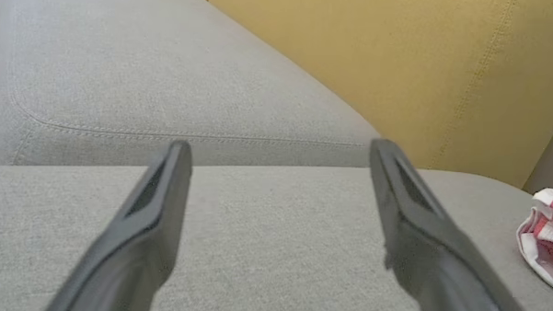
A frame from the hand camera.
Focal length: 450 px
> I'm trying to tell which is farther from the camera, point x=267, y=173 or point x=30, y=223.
Point x=267, y=173.
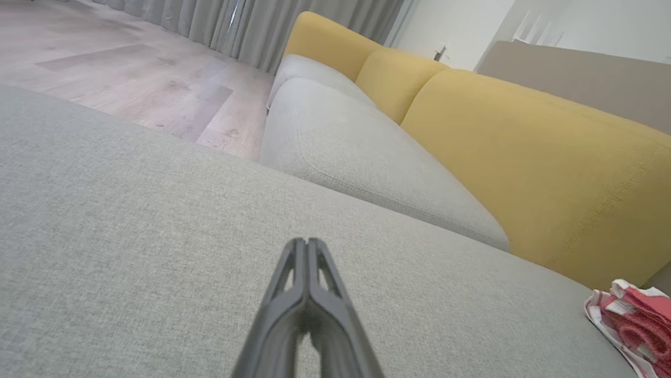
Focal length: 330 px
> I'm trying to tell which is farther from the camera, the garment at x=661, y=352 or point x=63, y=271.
The garment at x=661, y=352.
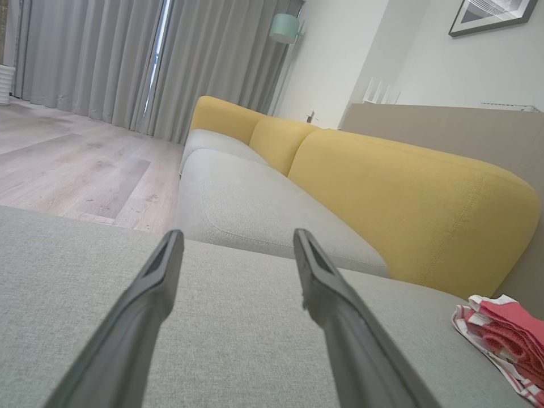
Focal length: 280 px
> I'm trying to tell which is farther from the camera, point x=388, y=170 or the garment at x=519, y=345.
Point x=388, y=170.
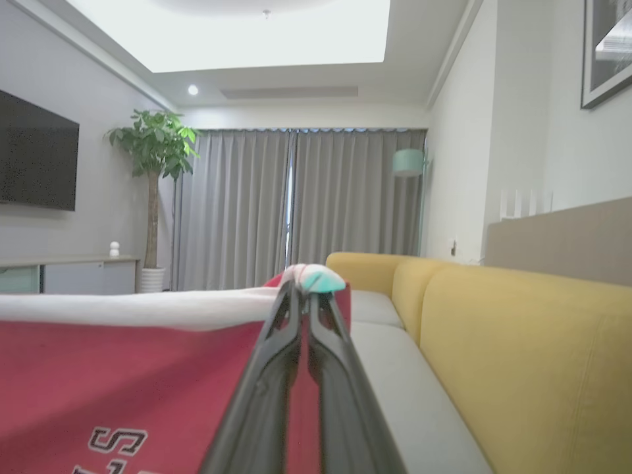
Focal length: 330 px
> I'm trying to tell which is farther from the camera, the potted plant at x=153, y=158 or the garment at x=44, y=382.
The potted plant.
